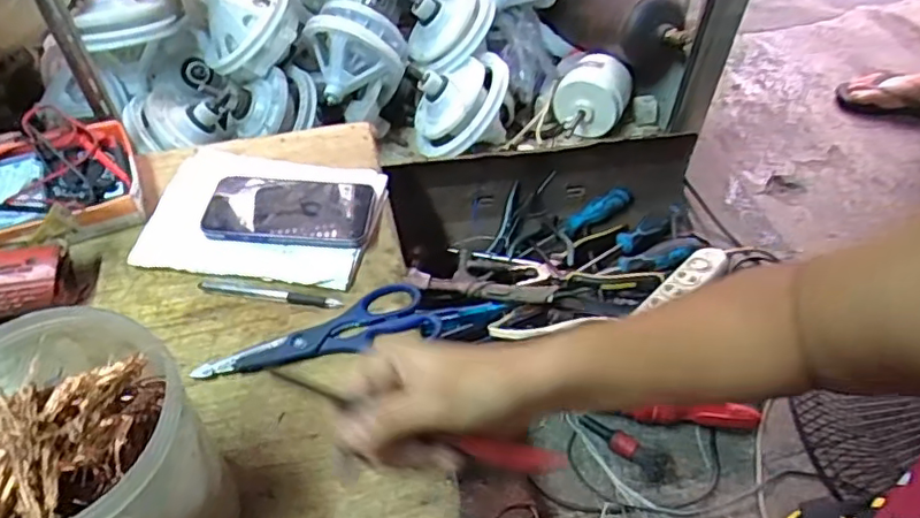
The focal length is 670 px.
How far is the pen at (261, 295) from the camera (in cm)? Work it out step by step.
Opposite edges: (198, 284), (343, 304)
True size parallel to the image plane ≈ 13.4 cm
Apparent size = √((343 - 198)² + (304 - 284)²) = 146 px
Distance = focal length × true size / apparent size = 670 × 13.4 / 146 = 61.5 cm
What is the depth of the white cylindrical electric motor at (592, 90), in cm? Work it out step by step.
Opposite edges: (619, 60), (565, 128)
True size parallel to the image plane ≈ 12.6 cm
Apparent size = √((619 - 565)² + (128 - 60)²) = 87 px
Distance = focal length × true size / apparent size = 670 × 12.6 / 87 = 97.0 cm
